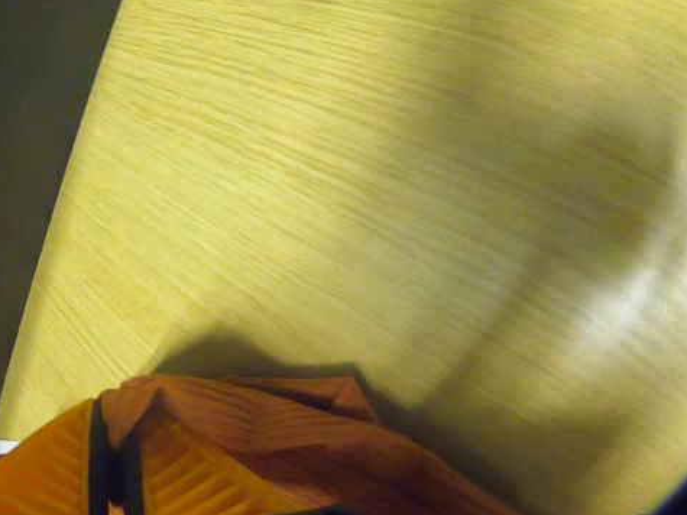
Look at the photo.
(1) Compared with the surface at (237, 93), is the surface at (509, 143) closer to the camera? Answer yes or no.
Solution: Yes.
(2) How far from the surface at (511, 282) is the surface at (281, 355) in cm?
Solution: Just about 8.6 centimeters.
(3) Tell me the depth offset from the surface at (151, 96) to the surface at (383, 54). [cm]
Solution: Looks like -4.3 centimeters.
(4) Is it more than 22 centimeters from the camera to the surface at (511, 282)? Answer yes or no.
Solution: No.
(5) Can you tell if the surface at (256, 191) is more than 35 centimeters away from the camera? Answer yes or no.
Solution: No.
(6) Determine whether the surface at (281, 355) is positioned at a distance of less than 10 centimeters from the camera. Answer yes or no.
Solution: No.
